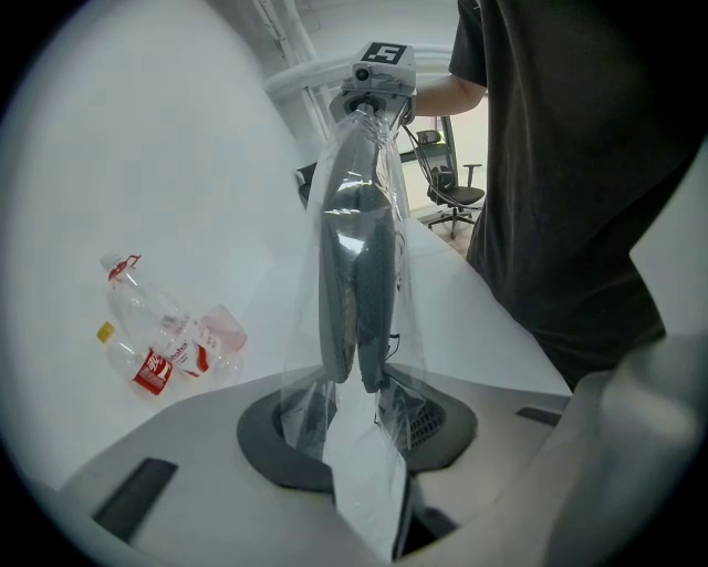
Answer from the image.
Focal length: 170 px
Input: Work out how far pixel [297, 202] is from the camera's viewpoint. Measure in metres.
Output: About 1.205 metres
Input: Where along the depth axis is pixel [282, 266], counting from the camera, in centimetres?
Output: About 61.9 centimetres
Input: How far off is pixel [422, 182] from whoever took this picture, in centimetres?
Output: About 210.0 centimetres
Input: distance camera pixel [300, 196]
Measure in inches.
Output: About 51.5 inches
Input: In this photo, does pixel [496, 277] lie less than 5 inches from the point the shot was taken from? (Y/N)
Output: N
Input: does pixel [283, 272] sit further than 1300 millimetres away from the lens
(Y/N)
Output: N
